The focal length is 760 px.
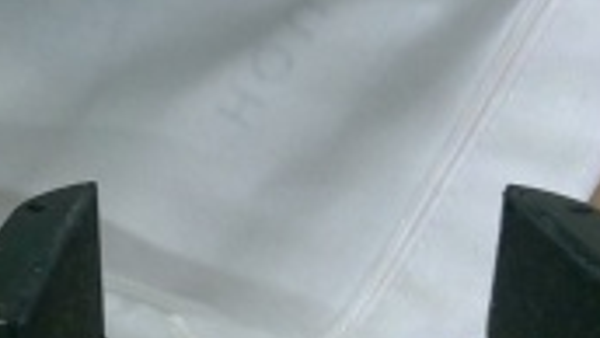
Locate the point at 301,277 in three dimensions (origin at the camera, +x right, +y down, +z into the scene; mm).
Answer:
(0, 26, 179)

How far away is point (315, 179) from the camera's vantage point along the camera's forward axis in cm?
19.2

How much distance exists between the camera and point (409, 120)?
0.195 metres

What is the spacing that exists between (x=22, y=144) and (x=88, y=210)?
0.382ft

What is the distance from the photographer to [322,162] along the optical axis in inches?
7.63

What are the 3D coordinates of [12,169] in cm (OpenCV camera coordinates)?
(-7.8, 0.0, 19.9)

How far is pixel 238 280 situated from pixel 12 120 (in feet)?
0.259

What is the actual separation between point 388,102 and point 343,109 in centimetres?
1.2

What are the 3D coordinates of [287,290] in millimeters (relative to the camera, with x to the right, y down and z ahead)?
(-3, 29, 178)

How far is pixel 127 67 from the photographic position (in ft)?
0.674

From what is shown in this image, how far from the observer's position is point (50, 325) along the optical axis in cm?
7.6

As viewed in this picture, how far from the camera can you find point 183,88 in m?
0.204

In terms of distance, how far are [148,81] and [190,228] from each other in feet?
0.145

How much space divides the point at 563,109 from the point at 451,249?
45mm

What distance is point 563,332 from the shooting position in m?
0.085

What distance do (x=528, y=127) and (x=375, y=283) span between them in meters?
0.055

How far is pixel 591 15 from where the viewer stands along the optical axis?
0.197 m

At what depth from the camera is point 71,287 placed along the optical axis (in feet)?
0.280
